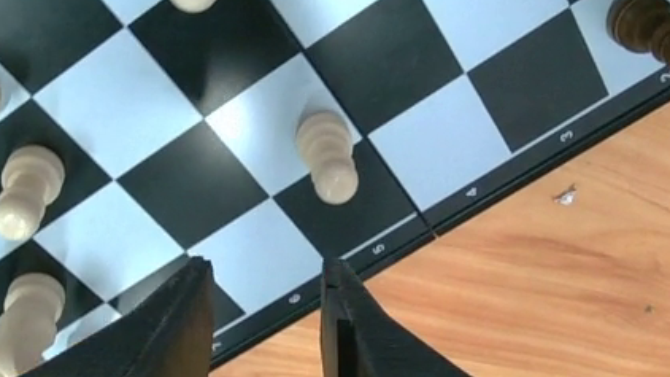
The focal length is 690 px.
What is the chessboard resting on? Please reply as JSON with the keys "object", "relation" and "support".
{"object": "chessboard", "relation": "on", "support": "wooden surface"}
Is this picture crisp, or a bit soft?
It's a bit soft, with fine details slightly blurred.
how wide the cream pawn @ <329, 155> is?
Approx. 13 mm.
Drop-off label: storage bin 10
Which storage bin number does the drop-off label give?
Bin 10
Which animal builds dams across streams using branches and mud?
Beavers build dams across streams using branches and mud.
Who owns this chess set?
I can't tell who owns it from a photo.
